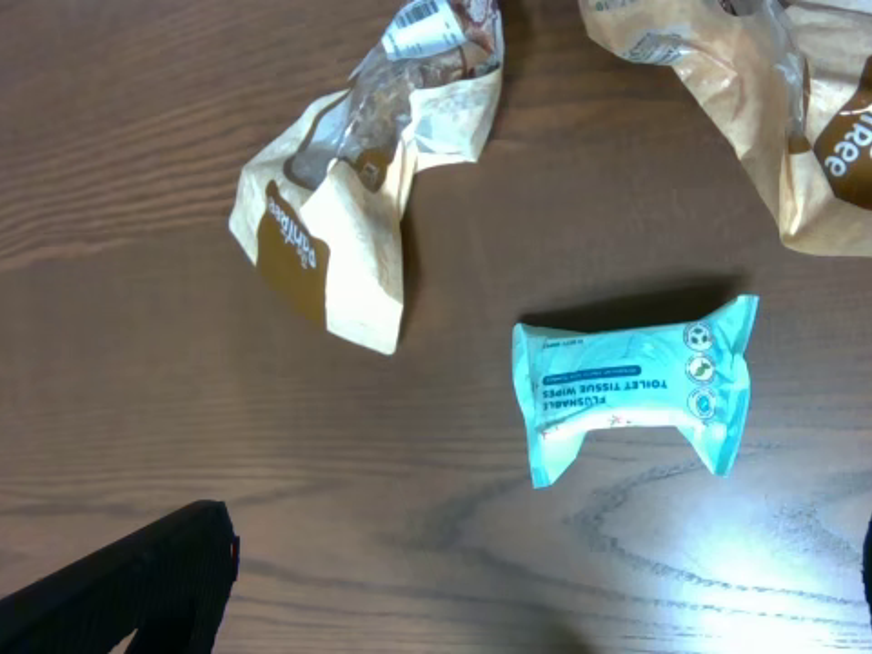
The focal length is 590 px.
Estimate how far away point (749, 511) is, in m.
0.307
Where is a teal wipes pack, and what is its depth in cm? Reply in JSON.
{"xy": [651, 375], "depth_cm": 27.1}
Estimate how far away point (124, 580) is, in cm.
7.1
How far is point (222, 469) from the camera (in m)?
0.403
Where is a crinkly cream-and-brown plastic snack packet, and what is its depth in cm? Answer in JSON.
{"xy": [849, 89], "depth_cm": 24.7}
